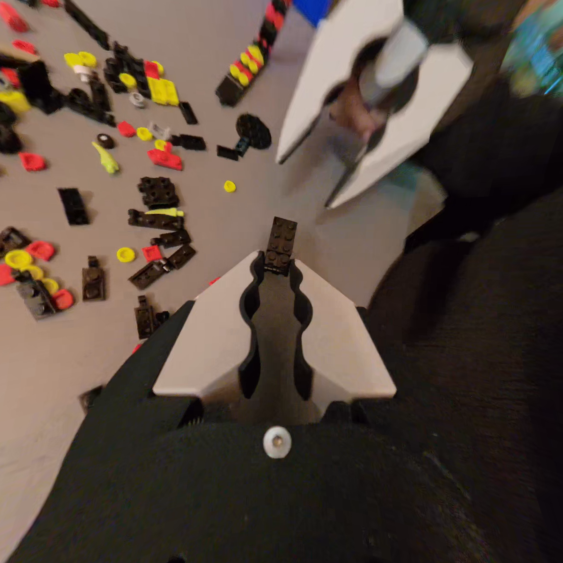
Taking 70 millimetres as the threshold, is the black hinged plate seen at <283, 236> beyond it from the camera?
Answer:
Yes
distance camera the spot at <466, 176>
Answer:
273 millimetres
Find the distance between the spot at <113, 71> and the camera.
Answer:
144 millimetres
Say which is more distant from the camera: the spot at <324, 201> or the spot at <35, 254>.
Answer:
The spot at <324, 201>
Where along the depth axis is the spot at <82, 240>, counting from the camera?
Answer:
117 millimetres
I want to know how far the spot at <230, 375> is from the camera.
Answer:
68 millimetres
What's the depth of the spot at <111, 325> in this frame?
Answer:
115 millimetres
